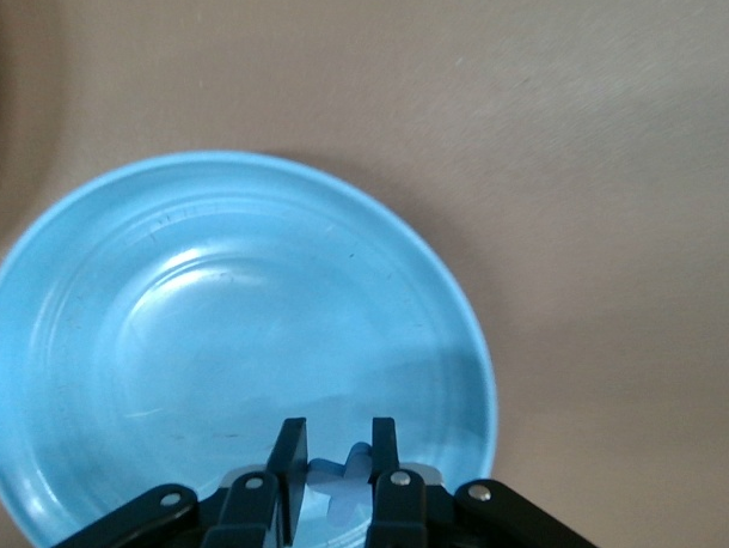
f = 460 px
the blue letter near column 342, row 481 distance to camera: 5.9 inches
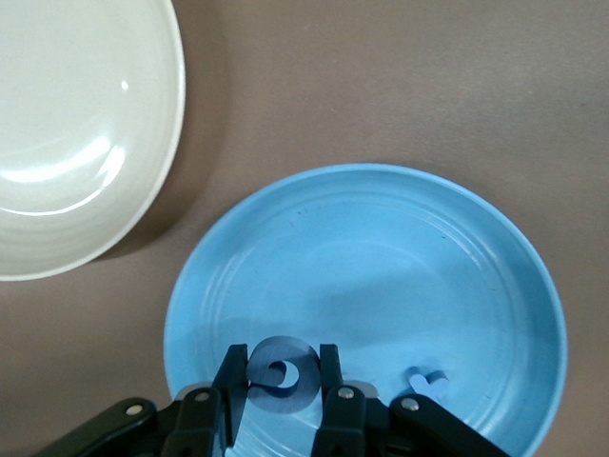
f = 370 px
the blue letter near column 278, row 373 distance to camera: 5.8 inches
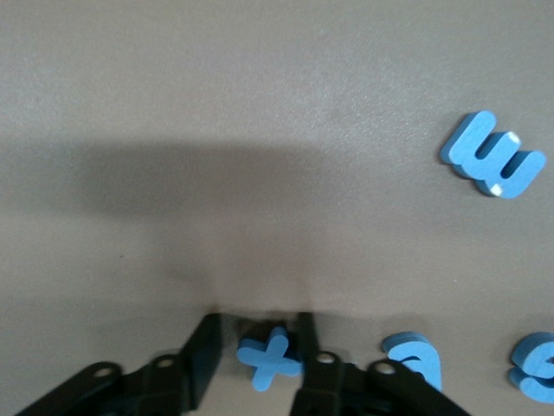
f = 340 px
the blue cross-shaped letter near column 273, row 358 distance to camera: 5.8 inches
